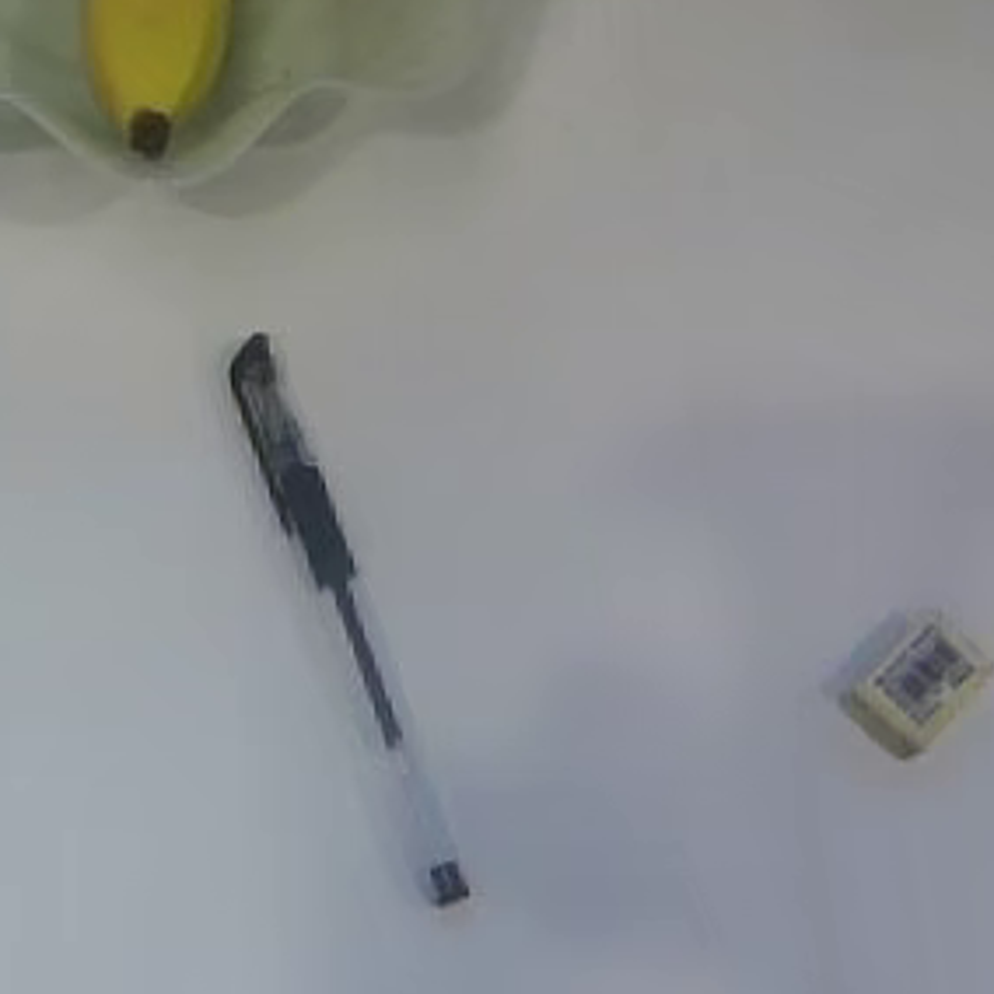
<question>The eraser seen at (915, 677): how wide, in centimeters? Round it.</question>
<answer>2 centimeters</answer>
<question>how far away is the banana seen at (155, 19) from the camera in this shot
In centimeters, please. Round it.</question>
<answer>41 centimeters</answer>
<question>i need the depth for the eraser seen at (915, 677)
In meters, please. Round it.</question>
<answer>0.43 meters</answer>
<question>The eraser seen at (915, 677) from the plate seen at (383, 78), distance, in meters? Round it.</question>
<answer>0.21 meters</answer>
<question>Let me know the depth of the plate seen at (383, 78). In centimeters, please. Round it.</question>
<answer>47 centimeters</answer>
